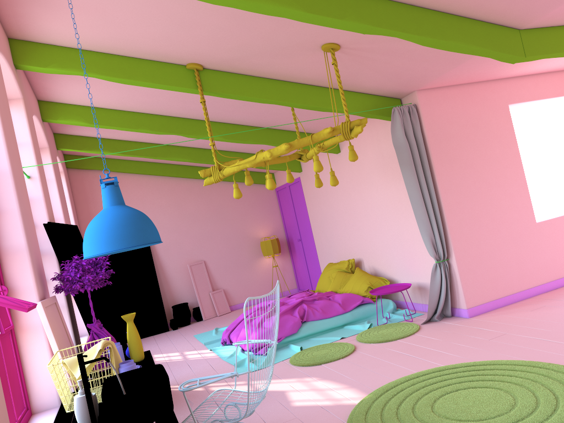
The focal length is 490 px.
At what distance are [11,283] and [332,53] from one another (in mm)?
3603

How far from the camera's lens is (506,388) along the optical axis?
12.1 feet

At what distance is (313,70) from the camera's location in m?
5.64

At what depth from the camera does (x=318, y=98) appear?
608 centimetres

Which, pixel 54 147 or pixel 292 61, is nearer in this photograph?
pixel 292 61

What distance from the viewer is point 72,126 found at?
8204 mm

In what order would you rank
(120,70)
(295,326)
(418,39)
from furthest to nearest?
(295,326) > (120,70) > (418,39)

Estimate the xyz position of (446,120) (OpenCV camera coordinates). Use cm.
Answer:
(212, -124, 627)

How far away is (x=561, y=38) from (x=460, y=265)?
109 inches

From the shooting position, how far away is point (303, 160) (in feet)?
20.4

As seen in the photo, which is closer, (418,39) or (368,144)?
(418,39)

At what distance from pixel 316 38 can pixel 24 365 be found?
383 cm

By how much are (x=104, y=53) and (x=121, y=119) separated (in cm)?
201

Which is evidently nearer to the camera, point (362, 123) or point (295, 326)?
point (362, 123)

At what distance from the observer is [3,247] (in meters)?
3.50

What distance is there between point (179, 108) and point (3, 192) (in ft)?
12.7

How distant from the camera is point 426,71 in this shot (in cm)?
557

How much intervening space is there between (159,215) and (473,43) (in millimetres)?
8044

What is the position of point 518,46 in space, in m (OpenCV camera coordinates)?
(2.19, -1.58, 4.54)

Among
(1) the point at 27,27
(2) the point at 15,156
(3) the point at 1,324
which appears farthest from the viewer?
(1) the point at 27,27

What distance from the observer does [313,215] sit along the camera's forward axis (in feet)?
32.9

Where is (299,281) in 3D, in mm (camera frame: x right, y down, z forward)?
(413, 1538, 11633)

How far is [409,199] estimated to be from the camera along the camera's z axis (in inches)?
266
